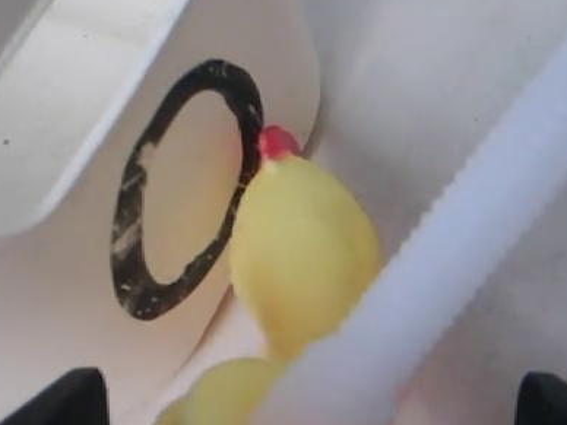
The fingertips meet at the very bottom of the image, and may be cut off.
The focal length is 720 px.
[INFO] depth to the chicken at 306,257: 167 mm
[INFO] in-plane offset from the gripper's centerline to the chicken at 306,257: 2 mm to the left, then 7 mm up
